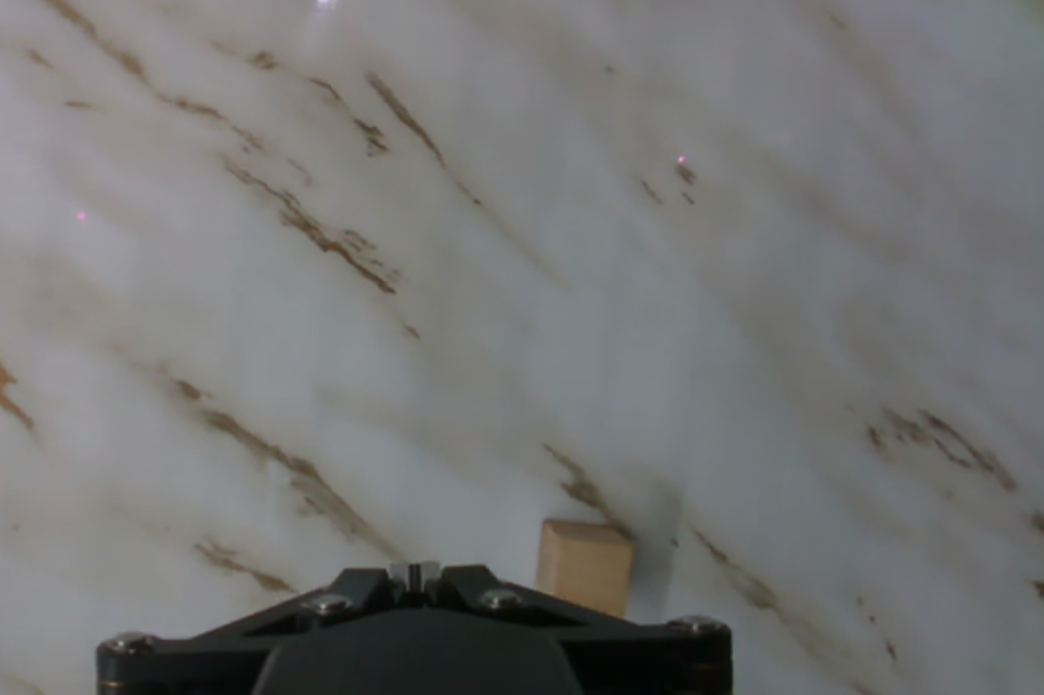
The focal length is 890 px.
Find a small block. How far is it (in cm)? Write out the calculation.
Pixel: (587, 549)
Opposite edges: (540, 561), (628, 573)
Size in the image = √((628 - 540)² + (573 - 561)²) = 89 px
Actual size ≈ 3.6 cm
Distance = focal length · actual size / size in the image = 890 · 3.6 / 89 = 36.0 cm
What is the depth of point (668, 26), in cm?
38.7
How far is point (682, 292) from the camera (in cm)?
39.1
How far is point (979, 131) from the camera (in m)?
0.40
